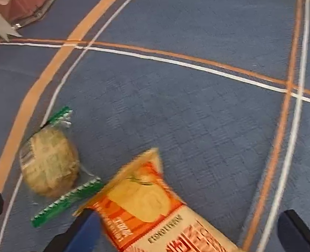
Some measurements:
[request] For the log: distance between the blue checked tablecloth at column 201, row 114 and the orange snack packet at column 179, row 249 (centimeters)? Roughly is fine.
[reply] 9 cm
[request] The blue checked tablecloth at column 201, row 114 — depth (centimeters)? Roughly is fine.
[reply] 16 cm
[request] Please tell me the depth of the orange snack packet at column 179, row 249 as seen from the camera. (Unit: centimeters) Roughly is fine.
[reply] 10 cm
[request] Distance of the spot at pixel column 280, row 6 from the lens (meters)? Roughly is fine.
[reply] 0.19 m
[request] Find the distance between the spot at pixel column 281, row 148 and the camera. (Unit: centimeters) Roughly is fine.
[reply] 13 cm
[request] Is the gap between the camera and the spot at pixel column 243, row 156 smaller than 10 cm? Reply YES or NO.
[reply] NO
